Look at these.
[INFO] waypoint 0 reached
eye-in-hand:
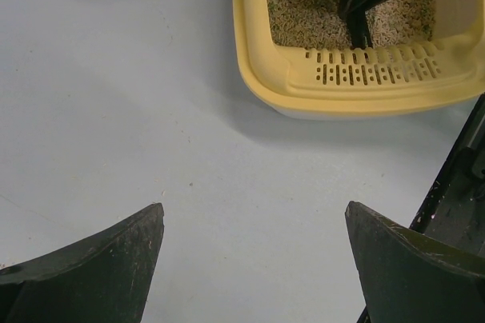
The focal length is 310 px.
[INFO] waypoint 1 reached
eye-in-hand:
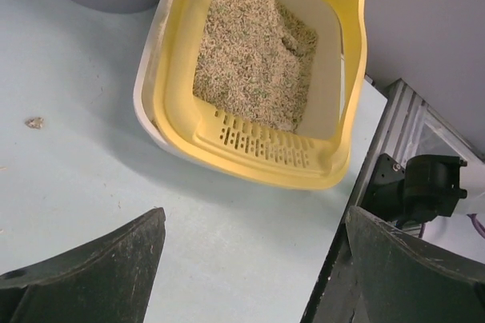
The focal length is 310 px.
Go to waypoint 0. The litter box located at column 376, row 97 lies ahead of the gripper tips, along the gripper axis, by 6.4 inches.
